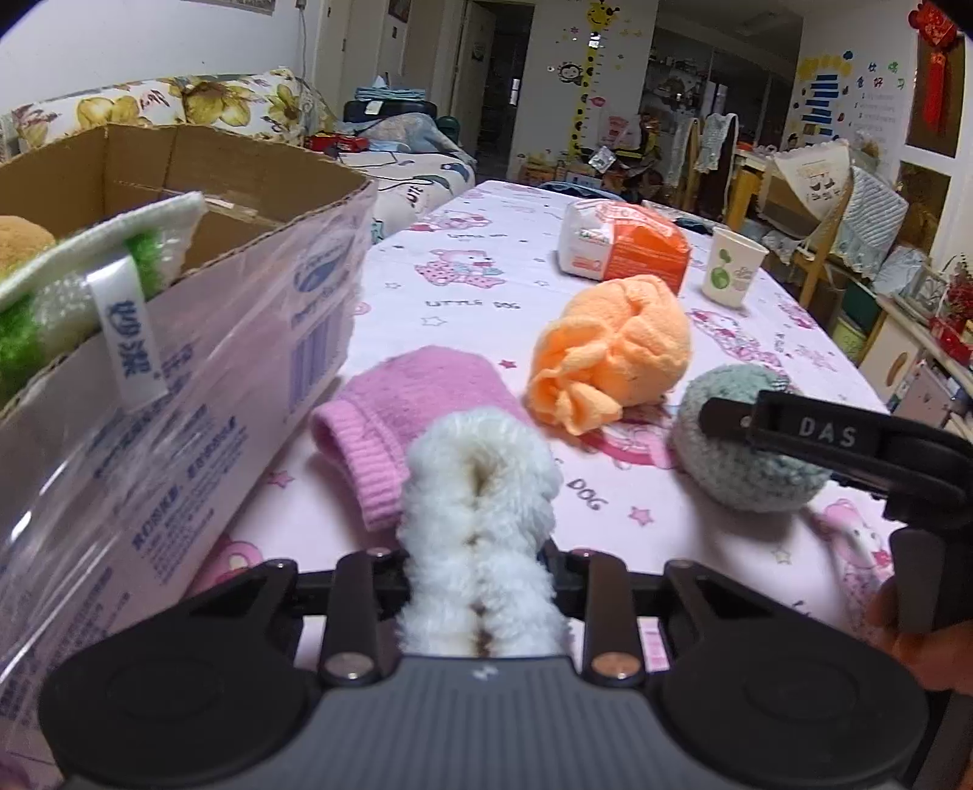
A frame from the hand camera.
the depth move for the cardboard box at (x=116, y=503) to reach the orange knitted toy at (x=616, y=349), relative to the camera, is farther
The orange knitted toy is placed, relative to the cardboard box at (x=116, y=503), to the right in this shot.
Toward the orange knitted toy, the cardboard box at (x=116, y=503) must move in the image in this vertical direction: up.
